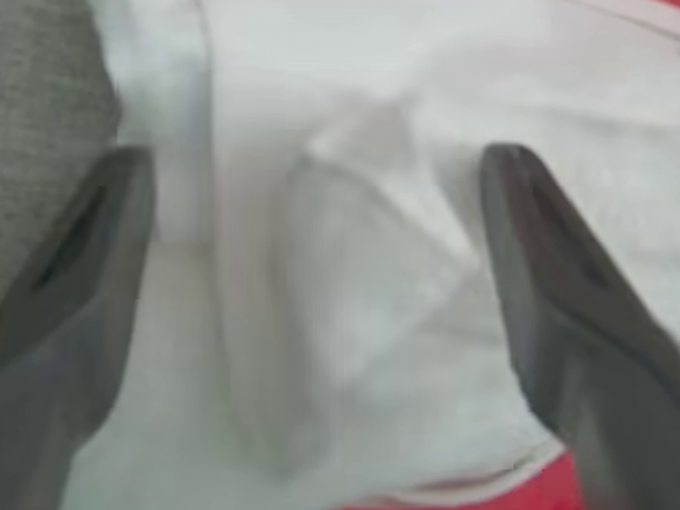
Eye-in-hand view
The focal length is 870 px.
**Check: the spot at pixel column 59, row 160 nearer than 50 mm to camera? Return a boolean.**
false

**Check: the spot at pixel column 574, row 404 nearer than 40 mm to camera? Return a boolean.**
false

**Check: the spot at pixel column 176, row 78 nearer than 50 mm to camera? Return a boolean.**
false

